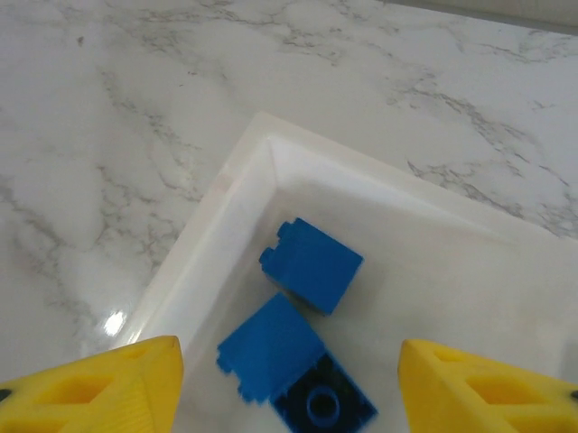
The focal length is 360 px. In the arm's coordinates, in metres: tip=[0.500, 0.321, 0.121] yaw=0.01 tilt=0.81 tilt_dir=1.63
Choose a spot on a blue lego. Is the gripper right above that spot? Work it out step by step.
Blue lego: pixel (313, 266)
Going straight down, the gripper lands at: (298, 357)
Error right in the picture ≈ 0.007 m
Error up in the picture ≈ 0.041 m
Picture right, in the arm's axes = (cos(yaw), sin(yaw)) = (cos(0.01), sin(0.01)) = (1.000, 0.010)
Picture up, in the arm's axes = (-sin(yaw), cos(yaw)) = (-0.010, 1.000)
Move = error right × picture right + error up × picture up = 0.007 × (1.000, 0.010) + 0.041 × (-0.010, 1.000) = (0.007, 0.041) m
Target = tip + move = (0.500, 0.321) + (0.007, 0.041) = (0.507, 0.362) m
Length of the move = √(0.007² + 0.041²) = 0.042 m
Lined up (within 0.02 m)? 0.042 ≥ 0.02, so no
